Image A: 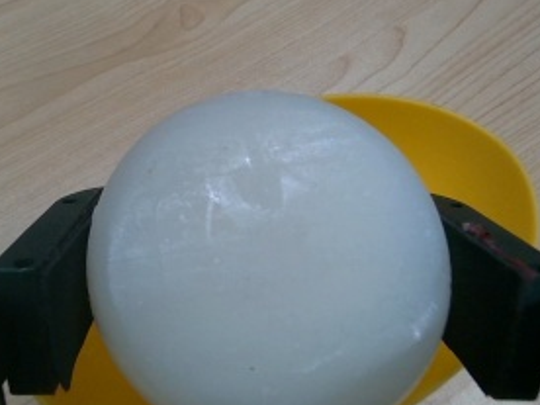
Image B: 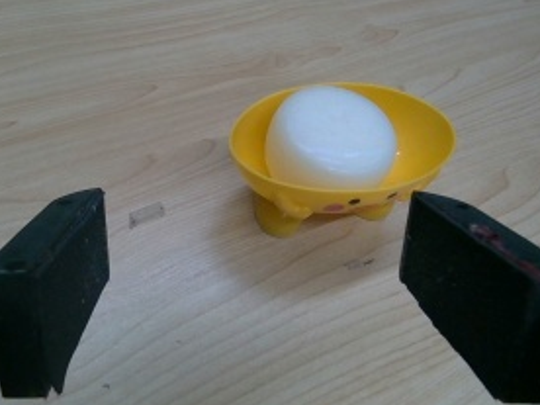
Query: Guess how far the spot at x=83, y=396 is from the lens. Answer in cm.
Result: ~18.3 cm
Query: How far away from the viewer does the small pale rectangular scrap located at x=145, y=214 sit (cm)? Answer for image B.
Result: ~24.0 cm
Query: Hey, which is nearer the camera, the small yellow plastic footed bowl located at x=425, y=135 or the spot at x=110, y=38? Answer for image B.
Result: The small yellow plastic footed bowl located at x=425, y=135
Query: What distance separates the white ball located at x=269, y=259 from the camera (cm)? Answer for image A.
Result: ~6.5 cm
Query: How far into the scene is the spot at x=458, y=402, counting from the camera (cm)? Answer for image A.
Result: ~14.8 cm
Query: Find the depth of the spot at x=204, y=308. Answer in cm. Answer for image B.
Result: ~21.8 cm
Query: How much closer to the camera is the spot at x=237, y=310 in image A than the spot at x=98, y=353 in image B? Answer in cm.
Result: 13.1 cm
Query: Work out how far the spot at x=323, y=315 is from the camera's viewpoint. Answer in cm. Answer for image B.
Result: ~23.1 cm
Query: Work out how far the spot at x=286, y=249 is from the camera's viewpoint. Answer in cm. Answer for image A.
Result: ~6.6 cm
